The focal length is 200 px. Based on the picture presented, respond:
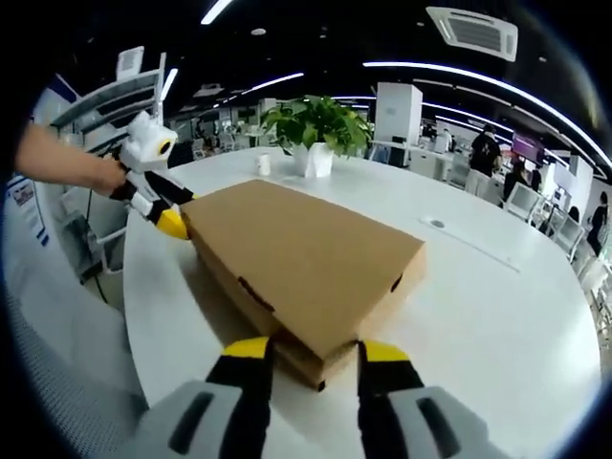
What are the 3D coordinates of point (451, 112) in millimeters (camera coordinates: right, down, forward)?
(4355, -4210, 4209)

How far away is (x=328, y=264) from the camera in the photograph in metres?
0.14

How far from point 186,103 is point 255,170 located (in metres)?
6.63

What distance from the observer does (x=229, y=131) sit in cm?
491.7

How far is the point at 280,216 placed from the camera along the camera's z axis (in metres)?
0.19

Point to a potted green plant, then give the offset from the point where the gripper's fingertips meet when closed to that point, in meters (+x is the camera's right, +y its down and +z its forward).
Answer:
(320,124), offset (0.009, -0.431, 0.421)

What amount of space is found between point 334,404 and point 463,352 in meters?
0.15

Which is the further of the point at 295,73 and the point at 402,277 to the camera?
the point at 295,73

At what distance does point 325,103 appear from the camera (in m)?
0.51

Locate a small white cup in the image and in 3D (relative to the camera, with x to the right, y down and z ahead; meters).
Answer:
[263,164], at (-0.189, -0.298, 0.692)

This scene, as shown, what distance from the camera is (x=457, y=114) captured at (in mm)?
4121

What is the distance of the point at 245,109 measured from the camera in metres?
5.46

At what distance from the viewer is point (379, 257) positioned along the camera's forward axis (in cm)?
14.0

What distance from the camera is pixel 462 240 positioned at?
36.1 cm

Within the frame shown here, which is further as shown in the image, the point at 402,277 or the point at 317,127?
the point at 317,127

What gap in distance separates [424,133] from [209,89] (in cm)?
655.1

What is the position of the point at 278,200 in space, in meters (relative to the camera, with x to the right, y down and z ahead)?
(-0.041, -0.052, 0.228)

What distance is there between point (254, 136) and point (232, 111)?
6.302ft

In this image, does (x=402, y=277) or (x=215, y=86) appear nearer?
(x=402, y=277)
